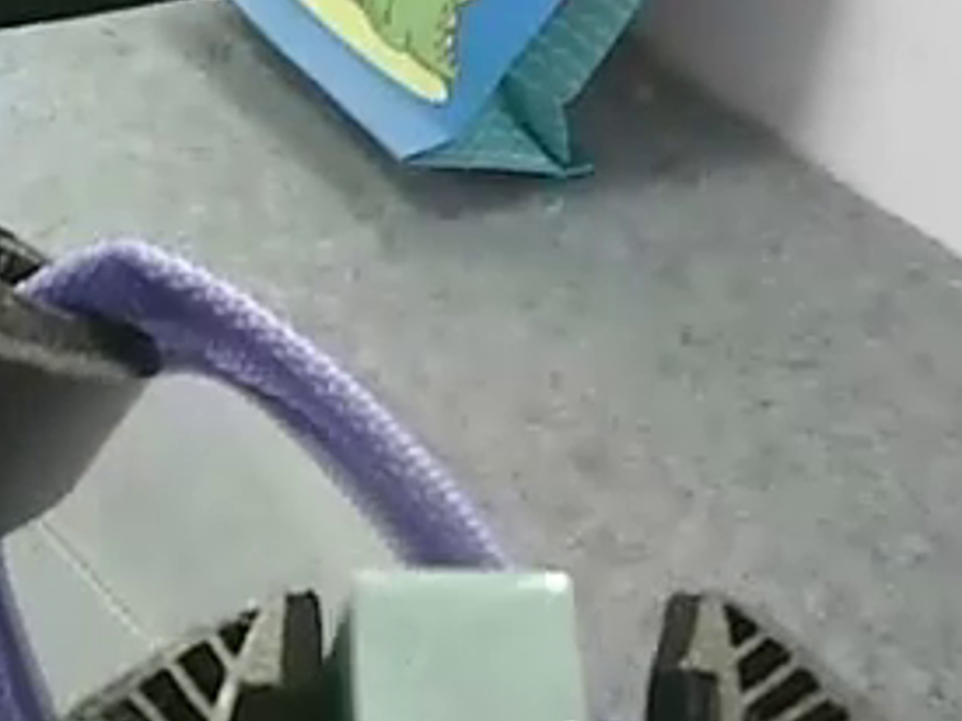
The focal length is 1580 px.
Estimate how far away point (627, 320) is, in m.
0.475
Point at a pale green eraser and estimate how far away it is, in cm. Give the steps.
Position in the image: (460, 715)
Opposite edges: (337, 700), (585, 700)
Size in pixels = 585 − 337 = 248 px
Actual size ≈ 1.9 cm
Distance from the camera = focal length × actual size / size in pixels = 1580 × 1.9 / 248 = 12.1 cm
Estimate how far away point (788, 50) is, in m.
0.582
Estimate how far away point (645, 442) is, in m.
0.431
